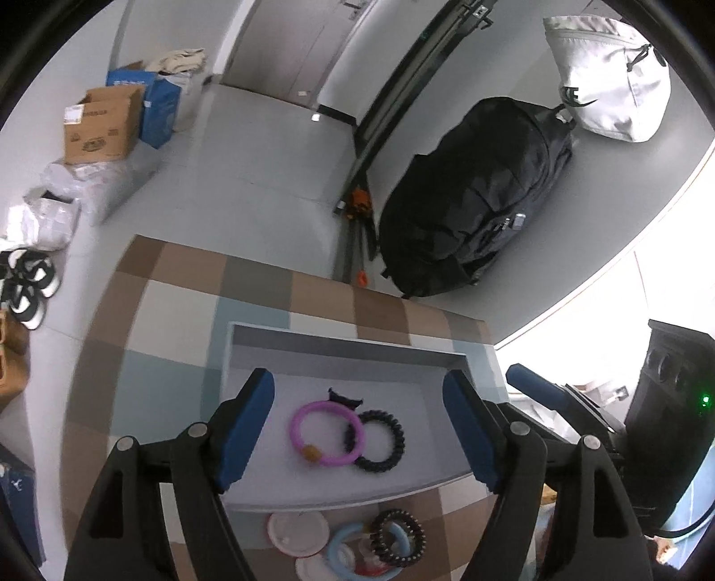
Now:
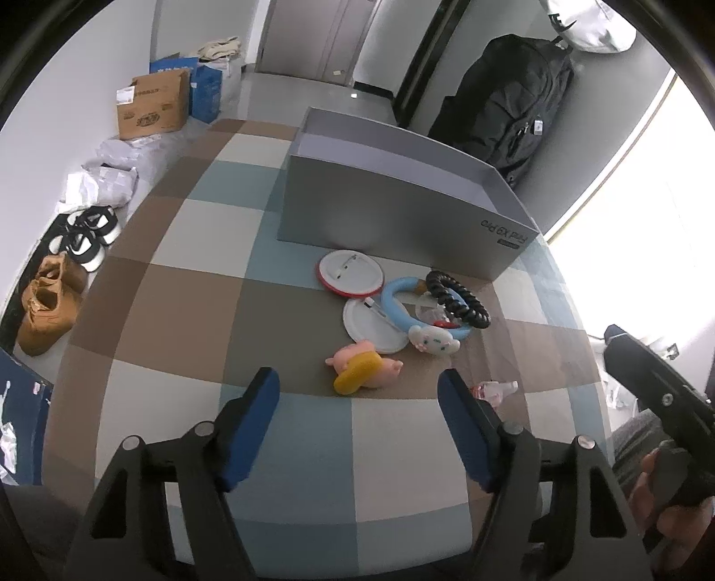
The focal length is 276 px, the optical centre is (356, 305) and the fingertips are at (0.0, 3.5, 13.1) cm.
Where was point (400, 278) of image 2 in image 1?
[345, 521]
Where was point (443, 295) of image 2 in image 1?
[384, 549]
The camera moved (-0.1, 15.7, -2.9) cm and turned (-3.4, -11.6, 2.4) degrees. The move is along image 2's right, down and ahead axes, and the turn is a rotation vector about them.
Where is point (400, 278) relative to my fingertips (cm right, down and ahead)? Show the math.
Same point in image 1: (345, 521)
Lens distortion: too large to triangulate
Depth ≈ 17.6 cm
Right of the camera = (x - centre x) · depth / focal length = (400 - 356) · 17.6 / 276 = 2.8 cm
Down from the camera = (y - centre y) · depth / focal length = (278 - 305) · 17.6 / 276 = -1.7 cm
Offset = (right, down, depth) - fingertips = (2.8, -1.7, 17.6) - (0.0, 3.5, 13.1) = (2.8, -5.2, 4.5) cm
Between the fingers? no
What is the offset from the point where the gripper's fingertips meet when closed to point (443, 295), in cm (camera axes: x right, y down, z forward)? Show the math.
Same point in image 1: (384, 549)
Lens distortion: too large to triangulate
Depth ≈ 15.3 cm
Right of the camera ≈ 5.0 cm
Down from the camera ≈ -0.6 cm
Offset = (right, down, depth) - fingertips = (5.0, -0.6, 15.3) - (0.0, 3.5, 13.1) = (5.0, -4.1, 2.2) cm
Between the fingers? no
